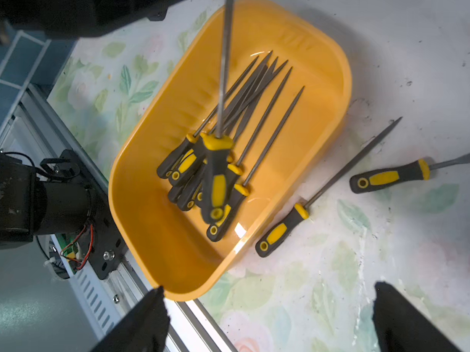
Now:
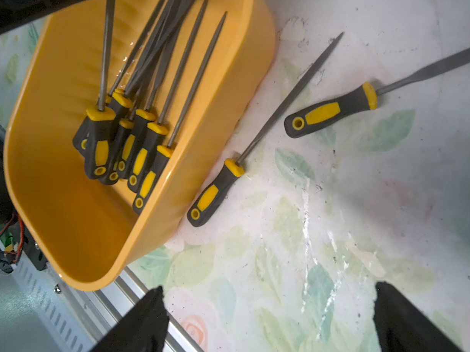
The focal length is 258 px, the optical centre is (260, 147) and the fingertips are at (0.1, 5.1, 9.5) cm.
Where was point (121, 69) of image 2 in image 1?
[206, 118]
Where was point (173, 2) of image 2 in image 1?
[260, 71]
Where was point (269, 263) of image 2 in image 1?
[325, 297]
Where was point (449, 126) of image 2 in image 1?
out of view
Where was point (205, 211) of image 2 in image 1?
[273, 244]
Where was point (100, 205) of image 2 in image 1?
[168, 227]
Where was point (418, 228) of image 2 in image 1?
[461, 281]
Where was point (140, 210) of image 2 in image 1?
[215, 236]
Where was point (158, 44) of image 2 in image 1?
[244, 103]
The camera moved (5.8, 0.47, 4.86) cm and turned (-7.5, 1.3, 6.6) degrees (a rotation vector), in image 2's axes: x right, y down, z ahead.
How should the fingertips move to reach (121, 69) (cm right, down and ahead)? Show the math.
Same point in image 1: (206, 118)
Lens distortion: small
With the camera's turn undone = (206, 118) rotated by (7.5, -1.3, -6.6) degrees = (194, 90)
Parallax in x = 194 - 121 = 73 px
Pixels from centre = 194 - 260 = -66 px
Depth = (focal length * move right - pixels from centre * move ahead) / parallax = (258 * 5.8 - (-66) * 4.86) / 73 = (1496.4 - (-320.76)) / 73 = 1817.16 / 73 = 24.9 cm
Right of the camera ~ -13.5 cm
Down from the camera ~ -7.1 cm
From the fingertips = (right, down, depth) - fingertips = (-13.5, -7.1, 24.9) - (0.1, 5.1, 9.5) = (-13.6, -12.2, 15.4) cm
Would closing now pinch that exact spot? no
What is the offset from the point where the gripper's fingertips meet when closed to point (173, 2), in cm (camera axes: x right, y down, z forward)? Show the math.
Same point in image 1: (260, 71)
Lens distortion: small
With the camera's turn undone = (260, 71) rotated by (7.5, -1.3, -6.6) degrees = (243, 33)
Parallax in x = 243 - 173 = 70 px
Pixels from centre = 243 - 260 = -17 px
Depth = (focal length * move right - pixels from centre * move ahead) / parallax = (258 * 5.8 - (-17) * 4.86) / 70 = (1496.4 - (-82.62)) / 70 = 1579.02 / 70 = 22.6 cm
Right of the camera ~ -7.7 cm
Down from the camera ~ -11.9 cm
From the fingertips = (right, down, depth) - fingertips = (-7.7, -11.9, 22.6) - (0.1, 5.1, 9.5) = (-7.8, -17.0, 13.1) cm
Would closing now pinch that exact spot? no
